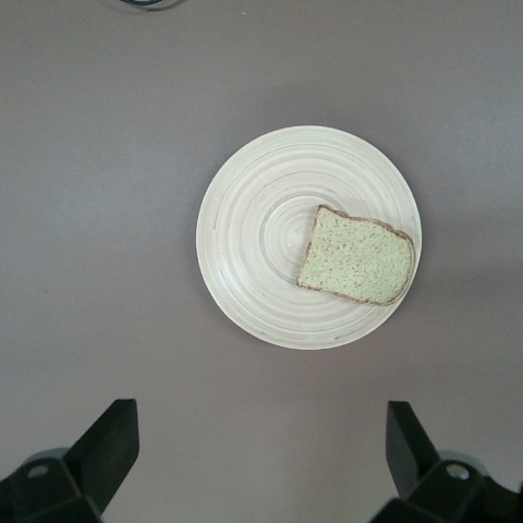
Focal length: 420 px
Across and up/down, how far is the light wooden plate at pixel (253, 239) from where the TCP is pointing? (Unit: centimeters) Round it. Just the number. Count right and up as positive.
(-4, 6)

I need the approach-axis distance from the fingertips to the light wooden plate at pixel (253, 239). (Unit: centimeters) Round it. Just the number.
44

